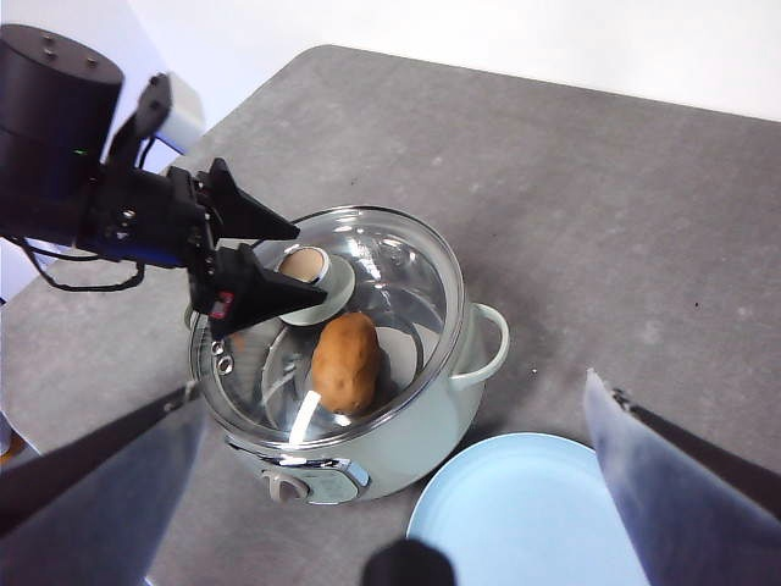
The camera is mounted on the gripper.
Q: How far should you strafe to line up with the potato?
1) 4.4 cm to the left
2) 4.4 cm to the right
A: 1
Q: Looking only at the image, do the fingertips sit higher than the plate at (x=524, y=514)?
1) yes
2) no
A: 1
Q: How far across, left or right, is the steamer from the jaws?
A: 1.2 cm to the right
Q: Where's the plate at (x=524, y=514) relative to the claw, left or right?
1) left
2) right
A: 2
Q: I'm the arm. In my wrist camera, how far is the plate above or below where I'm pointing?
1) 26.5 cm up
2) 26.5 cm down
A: 2
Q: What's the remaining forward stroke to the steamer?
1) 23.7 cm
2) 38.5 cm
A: 1
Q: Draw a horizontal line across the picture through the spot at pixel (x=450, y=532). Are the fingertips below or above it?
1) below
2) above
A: 2
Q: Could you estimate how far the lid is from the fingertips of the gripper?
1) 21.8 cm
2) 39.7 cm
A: 2
